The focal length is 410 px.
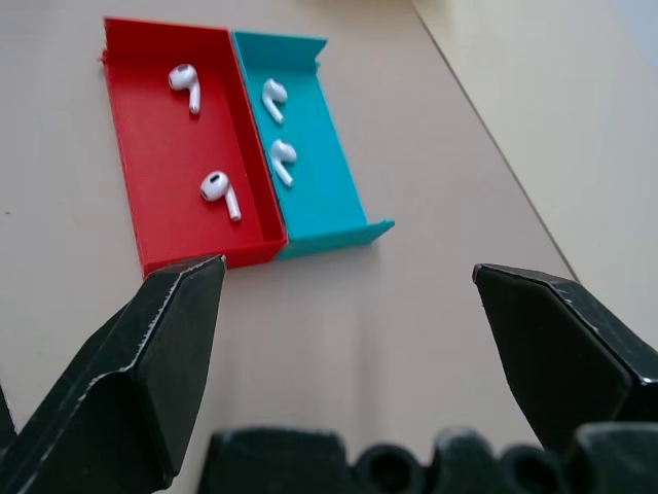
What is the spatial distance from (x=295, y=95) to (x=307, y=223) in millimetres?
102

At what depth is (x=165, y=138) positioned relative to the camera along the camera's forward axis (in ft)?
0.806

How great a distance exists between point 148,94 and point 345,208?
0.475 feet

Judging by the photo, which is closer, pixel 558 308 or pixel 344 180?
pixel 558 308

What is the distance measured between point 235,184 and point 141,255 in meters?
0.072

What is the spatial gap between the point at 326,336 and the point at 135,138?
163 millimetres

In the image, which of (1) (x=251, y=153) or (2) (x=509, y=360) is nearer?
(2) (x=509, y=360)

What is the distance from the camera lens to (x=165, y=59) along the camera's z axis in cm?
25.6

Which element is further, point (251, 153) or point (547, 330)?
point (251, 153)

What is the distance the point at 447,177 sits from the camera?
1.101ft

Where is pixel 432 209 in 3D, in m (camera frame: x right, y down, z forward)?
(0.084, -0.028, 0.314)

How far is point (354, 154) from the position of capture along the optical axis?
0.989 feet

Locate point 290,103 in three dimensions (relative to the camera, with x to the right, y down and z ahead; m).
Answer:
(-0.024, -0.103, 0.292)

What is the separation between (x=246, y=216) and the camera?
0.812ft

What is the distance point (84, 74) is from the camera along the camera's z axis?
0.793ft

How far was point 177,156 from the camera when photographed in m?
0.245

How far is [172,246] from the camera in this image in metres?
0.224

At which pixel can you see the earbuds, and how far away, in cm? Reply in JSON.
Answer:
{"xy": [215, 187], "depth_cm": 23.6}
